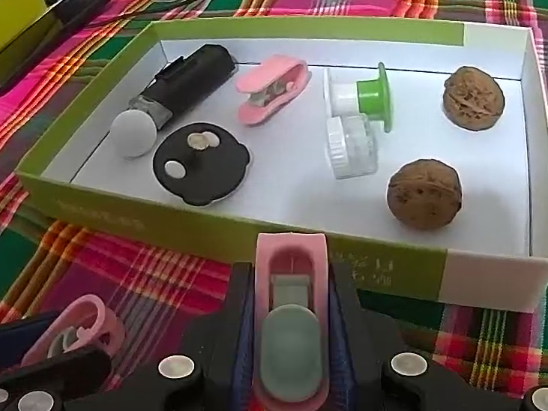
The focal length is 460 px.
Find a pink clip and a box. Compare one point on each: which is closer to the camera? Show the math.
Pink clip: pixel (282, 76), depth ~ 25.3 cm
Box: pixel (286, 170), depth ~ 22.3 cm
Compare the depths: 22.3 < 25.3
Answer: box
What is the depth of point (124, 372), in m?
0.161
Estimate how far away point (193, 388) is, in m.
0.074
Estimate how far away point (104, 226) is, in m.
0.206
